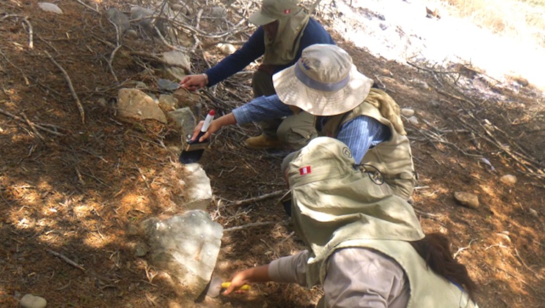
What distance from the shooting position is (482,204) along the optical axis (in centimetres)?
405

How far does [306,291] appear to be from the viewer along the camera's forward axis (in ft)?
8.57

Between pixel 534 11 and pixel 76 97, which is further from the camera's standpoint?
pixel 534 11

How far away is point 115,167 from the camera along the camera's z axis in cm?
261

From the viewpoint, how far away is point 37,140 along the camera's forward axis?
2.51m

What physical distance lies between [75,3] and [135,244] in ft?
8.64

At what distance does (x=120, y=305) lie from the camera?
204cm

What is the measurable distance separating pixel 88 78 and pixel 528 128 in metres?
5.16

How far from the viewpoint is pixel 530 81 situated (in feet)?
25.4

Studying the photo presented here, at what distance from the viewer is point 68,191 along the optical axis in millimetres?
2354

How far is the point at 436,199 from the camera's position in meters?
3.90

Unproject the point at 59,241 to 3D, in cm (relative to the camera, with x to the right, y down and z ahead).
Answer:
(-104, 43, 212)

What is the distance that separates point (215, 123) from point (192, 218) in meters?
0.60

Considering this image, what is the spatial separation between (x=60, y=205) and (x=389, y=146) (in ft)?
5.88

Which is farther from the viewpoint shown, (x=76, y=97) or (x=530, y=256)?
(x=530, y=256)

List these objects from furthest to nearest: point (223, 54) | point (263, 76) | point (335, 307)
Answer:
point (223, 54) > point (263, 76) > point (335, 307)

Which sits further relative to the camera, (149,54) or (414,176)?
(149,54)

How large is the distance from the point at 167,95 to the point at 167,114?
0.22 metres

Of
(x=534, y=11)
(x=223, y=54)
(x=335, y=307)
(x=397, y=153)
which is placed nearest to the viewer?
(x=335, y=307)

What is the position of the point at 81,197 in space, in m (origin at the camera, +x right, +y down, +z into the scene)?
(-1.03, 0.24, 2.36)

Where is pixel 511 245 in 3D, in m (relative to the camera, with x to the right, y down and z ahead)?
(1.99, 0.76, 3.62)

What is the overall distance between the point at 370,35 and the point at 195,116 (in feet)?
15.3

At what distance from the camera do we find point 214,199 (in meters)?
2.95
